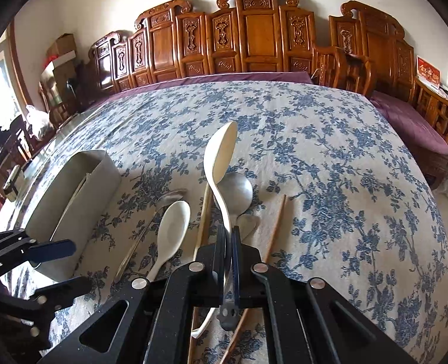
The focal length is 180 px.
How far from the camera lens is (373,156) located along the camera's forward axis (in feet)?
0.72

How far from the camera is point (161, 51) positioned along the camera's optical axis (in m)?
1.04

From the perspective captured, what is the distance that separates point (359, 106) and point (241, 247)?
1.612 feet

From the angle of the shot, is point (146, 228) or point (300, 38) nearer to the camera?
point (146, 228)

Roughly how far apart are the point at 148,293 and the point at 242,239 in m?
0.12

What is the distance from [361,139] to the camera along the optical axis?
0.25 metres

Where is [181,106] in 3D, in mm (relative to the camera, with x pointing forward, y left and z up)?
(417, 107, 186)

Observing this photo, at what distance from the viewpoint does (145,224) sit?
196 mm

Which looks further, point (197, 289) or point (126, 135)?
point (126, 135)

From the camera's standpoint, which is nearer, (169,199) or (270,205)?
(270,205)

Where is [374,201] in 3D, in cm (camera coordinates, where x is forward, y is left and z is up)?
(16.8, -18.7, -2.3)

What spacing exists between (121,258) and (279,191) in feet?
0.64

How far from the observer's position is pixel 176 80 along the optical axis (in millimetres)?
1062

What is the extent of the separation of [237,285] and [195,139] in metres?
0.26

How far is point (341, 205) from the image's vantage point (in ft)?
0.58

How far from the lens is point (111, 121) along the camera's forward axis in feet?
1.51

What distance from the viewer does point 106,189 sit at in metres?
0.22

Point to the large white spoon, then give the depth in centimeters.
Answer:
(220,156), 14.3 centimeters
